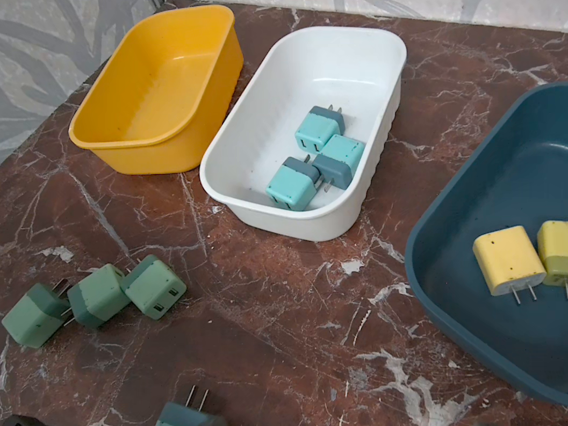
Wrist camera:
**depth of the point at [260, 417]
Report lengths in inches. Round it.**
12 inches, roughly.

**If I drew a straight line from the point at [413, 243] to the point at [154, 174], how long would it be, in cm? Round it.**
Around 35 centimetres.

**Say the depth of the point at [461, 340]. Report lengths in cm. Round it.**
It's roughly 23 centimetres from the lens.

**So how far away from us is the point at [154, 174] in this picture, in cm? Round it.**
Somewhere near 49 centimetres.

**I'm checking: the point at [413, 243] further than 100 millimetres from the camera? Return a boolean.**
true

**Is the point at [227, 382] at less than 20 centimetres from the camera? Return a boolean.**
false

